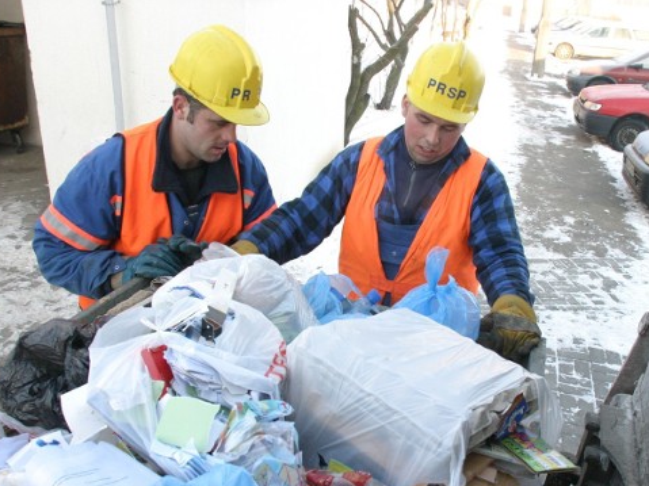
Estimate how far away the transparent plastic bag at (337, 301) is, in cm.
222.5
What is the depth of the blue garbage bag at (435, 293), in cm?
207.4
